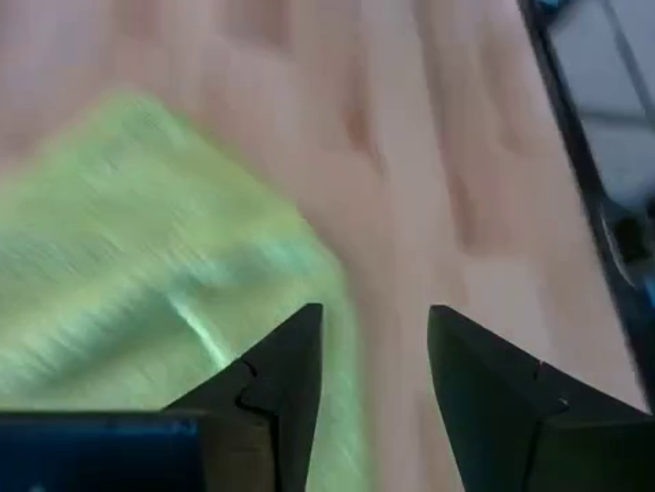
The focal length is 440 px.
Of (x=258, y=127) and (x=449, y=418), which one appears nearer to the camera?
(x=449, y=418)

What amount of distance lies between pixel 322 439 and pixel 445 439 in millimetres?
54

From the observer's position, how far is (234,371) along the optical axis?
0.071 metres

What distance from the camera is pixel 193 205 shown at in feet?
0.661

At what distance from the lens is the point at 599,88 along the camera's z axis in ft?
1.034

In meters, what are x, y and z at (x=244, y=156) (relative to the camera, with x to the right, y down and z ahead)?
(-0.040, -0.044, 0.219)

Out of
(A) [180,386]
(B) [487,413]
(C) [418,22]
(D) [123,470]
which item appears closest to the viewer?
(D) [123,470]

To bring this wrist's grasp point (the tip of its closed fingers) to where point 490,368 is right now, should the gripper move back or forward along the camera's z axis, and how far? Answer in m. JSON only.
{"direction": "back", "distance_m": 0.037}

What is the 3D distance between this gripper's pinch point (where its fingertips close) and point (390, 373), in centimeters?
9.2

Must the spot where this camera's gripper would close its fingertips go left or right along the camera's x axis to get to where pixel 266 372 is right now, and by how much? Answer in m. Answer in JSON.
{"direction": "left", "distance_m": 0.024}

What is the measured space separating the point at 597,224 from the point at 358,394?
18.3cm

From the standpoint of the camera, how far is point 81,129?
0.203 m

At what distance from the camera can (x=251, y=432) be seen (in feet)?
0.155

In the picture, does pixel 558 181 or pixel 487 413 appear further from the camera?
pixel 558 181

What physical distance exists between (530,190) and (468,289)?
82mm

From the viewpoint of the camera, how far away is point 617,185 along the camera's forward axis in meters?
0.278

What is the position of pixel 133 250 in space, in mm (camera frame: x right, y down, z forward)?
(-81, 2, 186)

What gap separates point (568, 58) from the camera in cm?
32.0

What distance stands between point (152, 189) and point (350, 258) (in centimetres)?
9.5

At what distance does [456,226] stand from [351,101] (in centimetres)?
9.1

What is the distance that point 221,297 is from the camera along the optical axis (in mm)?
189

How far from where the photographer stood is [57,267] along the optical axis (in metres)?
0.178

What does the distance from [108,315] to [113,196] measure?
5.3 centimetres

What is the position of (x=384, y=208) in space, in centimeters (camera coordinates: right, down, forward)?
(2.9, -1.9, 22.6)

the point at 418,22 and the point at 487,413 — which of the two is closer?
the point at 487,413

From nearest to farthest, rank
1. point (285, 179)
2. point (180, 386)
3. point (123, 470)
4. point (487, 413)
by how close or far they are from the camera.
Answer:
point (123, 470)
point (487, 413)
point (180, 386)
point (285, 179)

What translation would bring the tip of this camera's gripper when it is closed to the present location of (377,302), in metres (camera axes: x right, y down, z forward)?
(0.009, 0.006, 0.096)
